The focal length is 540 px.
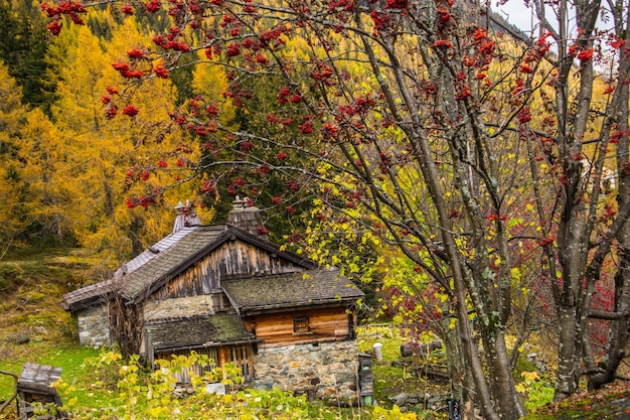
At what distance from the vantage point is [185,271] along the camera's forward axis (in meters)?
18.0

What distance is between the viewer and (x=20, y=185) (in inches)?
1157

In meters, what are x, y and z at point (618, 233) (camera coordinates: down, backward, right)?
(0.17, -4.03, 2.26)

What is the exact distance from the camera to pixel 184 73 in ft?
121

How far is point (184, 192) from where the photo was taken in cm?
2789

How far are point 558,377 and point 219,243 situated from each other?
1513cm

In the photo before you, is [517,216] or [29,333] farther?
[29,333]

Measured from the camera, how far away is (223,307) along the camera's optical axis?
1830cm

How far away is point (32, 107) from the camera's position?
3600cm

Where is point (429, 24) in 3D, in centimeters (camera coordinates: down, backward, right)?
(-135, -394, 83)

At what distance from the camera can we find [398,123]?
11.6 feet

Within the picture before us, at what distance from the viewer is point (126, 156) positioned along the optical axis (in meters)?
25.2

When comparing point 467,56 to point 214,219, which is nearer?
point 467,56

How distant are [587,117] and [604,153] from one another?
33cm

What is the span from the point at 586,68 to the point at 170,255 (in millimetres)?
17811

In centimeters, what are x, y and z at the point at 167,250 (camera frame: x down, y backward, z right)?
(157, -2111, -574)

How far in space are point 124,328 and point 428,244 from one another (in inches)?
580

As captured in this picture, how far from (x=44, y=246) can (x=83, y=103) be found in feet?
36.2

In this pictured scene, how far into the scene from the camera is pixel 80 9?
11.0 feet

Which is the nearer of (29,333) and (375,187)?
(375,187)

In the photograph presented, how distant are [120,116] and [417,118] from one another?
25.5 m

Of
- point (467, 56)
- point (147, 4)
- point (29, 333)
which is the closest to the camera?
point (147, 4)

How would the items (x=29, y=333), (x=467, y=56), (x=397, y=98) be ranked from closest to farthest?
1. (x=467, y=56)
2. (x=397, y=98)
3. (x=29, y=333)
